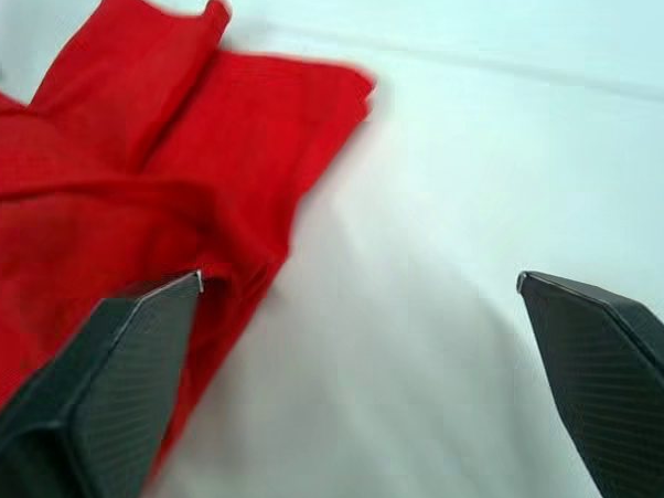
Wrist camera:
Q1. Estimate the real-world distance between the surface at (391, 310) and the surface at (284, 240). Use cm.
A1. 4.0

Q2. how far away is the surface at (318, 145) from the camera in this shot
Use cm.
A2. 14.9

Q3. Could you estimate how far the surface at (284, 240) is from the camera, in cm?
A3. 13.5

Q4. Which is closer: the surface at (460, 467), the surface at (261, 257)?
A4. surface at (460, 467)

Q5. how far the surface at (21, 279) from the surface at (460, 467)
Use cm.
A5. 11.5

Q6. Give me the depth of the surface at (280, 277). Use cm.
A6. 13.0

Q7. Report the depth value at the surface at (21, 279). Use cm.
A7. 10.6

Q8. Tell me if the surface at (391, 310) is nearer to the camera than 30 centimeters. True or false?
A8. True.

